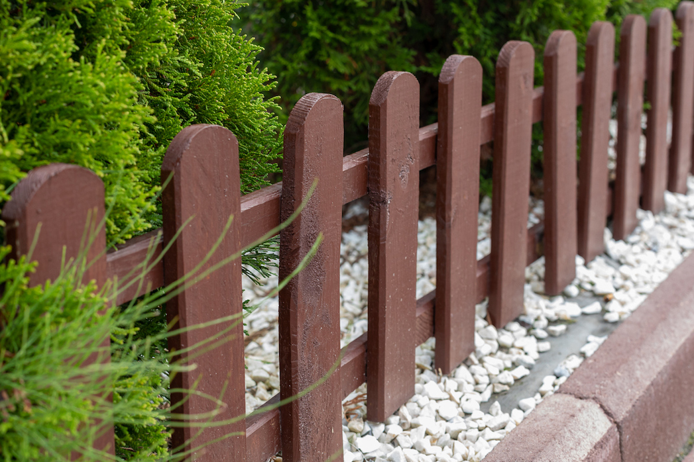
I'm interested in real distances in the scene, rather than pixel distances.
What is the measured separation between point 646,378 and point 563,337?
0.46 meters

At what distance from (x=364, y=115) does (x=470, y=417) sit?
1.70m

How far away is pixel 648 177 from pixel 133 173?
289 centimetres

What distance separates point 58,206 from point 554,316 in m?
2.06

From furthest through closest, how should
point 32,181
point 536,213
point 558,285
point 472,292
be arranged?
point 536,213 → point 558,285 → point 472,292 → point 32,181

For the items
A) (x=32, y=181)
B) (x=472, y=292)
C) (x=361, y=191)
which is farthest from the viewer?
(x=472, y=292)

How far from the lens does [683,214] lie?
359 cm

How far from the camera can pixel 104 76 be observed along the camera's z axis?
1.16m

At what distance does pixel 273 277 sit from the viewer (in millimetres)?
3308

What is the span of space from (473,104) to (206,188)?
111 cm

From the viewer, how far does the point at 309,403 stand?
1701mm

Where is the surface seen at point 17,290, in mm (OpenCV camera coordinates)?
(-487, 89, 1065)

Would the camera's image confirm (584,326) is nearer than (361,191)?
No

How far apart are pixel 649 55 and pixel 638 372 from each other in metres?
1.74

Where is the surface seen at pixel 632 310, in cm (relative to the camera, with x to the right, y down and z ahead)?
(108, 30, 271)

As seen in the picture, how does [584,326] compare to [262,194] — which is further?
[584,326]

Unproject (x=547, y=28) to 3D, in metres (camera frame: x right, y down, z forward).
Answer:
(0.89, -0.90, 3.18)

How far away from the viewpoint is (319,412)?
1738mm

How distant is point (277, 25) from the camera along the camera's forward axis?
3.15 metres

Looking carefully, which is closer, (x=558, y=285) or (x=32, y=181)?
(x=32, y=181)

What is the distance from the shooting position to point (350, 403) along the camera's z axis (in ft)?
7.02

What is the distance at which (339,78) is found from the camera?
323 cm

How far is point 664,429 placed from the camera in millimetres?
2232
